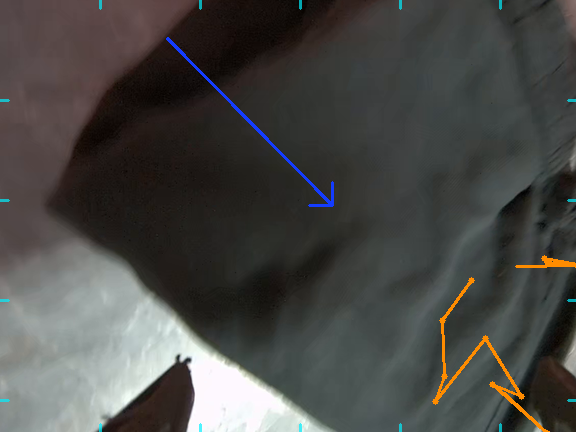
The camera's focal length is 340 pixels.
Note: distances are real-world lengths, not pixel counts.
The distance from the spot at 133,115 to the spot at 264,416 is 14.8 cm.
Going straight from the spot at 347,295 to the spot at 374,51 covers 8.5 cm.
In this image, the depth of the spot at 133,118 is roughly 15.2 cm.
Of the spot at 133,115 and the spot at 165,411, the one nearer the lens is the spot at 165,411.
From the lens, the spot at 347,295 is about 12.8 cm away.
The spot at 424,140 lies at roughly 13.0 cm from the camera.
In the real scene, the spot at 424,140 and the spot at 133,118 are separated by 11.7 cm, point to point.
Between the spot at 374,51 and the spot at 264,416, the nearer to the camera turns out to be the spot at 374,51.
